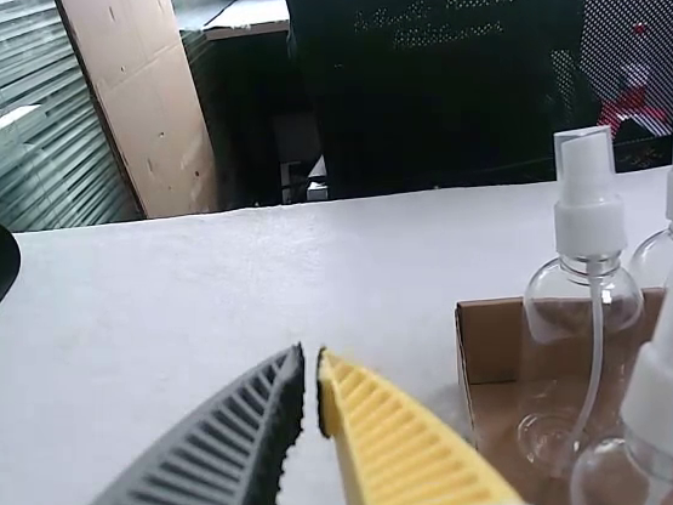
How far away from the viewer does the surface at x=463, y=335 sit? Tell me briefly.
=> The estimated depth of the surface at x=463, y=335 from the camera is 28.4 cm.
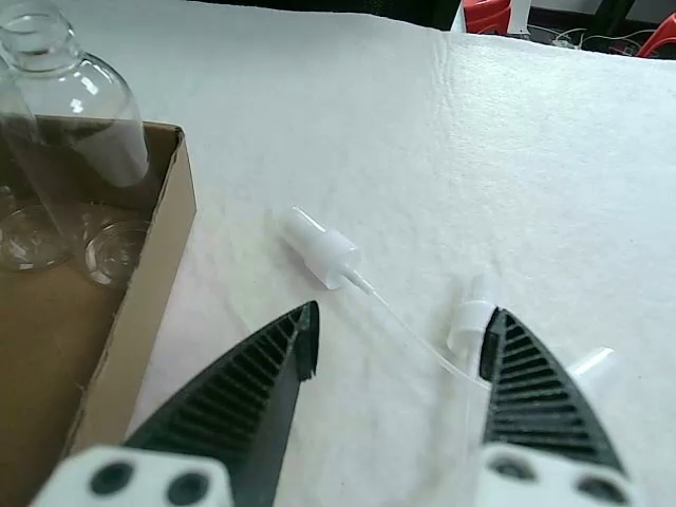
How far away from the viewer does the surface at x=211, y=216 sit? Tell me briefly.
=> The estimated depth of the surface at x=211, y=216 from the camera is 24.3 cm.
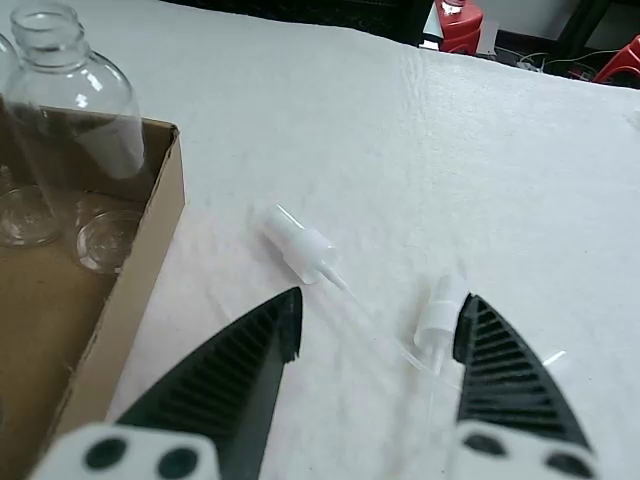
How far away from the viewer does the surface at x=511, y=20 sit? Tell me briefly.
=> The estimated depth of the surface at x=511, y=20 from the camera is 114.8 cm.
